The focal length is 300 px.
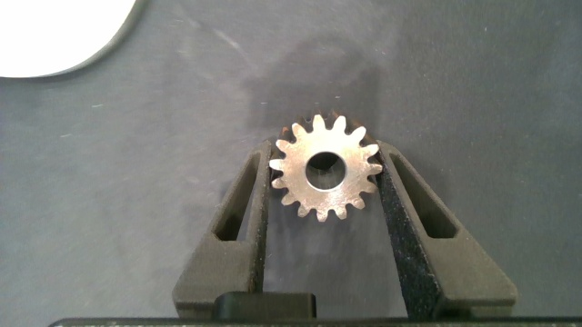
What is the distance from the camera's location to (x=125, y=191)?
15.6cm

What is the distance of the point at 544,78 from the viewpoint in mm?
126

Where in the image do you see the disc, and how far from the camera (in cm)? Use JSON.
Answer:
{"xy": [54, 37], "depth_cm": 13.2}

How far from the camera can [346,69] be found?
132mm

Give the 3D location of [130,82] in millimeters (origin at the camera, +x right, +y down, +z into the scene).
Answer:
(-79, -39, 141)

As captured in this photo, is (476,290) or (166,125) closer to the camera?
(476,290)

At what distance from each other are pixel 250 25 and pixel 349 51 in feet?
0.149

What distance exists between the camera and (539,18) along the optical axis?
0.397 feet

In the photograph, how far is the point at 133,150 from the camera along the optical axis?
150mm

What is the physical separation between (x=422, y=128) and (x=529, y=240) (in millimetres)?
80

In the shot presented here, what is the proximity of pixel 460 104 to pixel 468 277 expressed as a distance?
0.091 metres

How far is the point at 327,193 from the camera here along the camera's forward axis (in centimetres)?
11.5

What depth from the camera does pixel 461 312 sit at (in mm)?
64

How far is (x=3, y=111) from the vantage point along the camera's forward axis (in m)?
0.149

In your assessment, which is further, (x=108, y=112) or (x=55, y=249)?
(x=55, y=249)

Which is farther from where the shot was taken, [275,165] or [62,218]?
[62,218]

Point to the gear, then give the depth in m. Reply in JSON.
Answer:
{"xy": [325, 173], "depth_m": 0.125}

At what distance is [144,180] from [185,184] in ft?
0.074

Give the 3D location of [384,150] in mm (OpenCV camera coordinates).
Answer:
(34, -5, 112)
